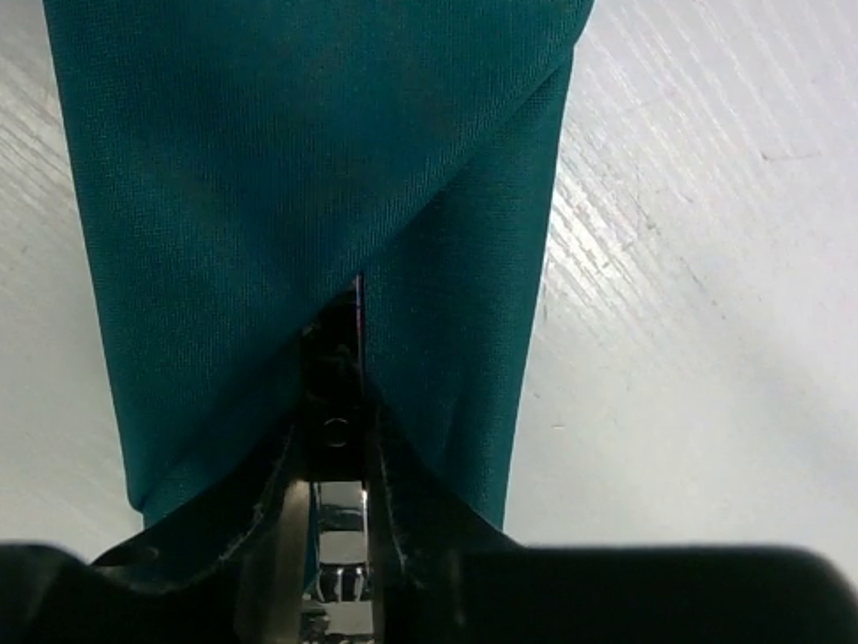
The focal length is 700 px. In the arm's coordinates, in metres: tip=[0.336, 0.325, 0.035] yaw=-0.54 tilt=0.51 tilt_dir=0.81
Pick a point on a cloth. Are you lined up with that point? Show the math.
Cloth: at (311, 92)
Where the gripper would land: (339, 421)
Gap right in the picture ≈ -0.004 m
Gap up in the picture ≈ 0.067 m
Picture right, in the arm's axes = (cos(yaw), sin(yaw)) = (cos(-0.54), sin(-0.54)) = (0.858, -0.514)
Picture up, in the arm's axes = (-sin(yaw), cos(yaw)) = (0.514, 0.858)
Move = gap right × picture right + gap up × picture up = -0.004 × (0.858, -0.514) + 0.067 × (0.514, 0.858) = (0.031, 0.060) m
New position = tip + move = (0.336, 0.325) + (0.031, 0.060) = (0.367, 0.385) m
Distance to move = √(0.031² + 0.060²) = 0.068 m
Lined up (within 0.02 m)? 0.068 ≥ 0.02, so no
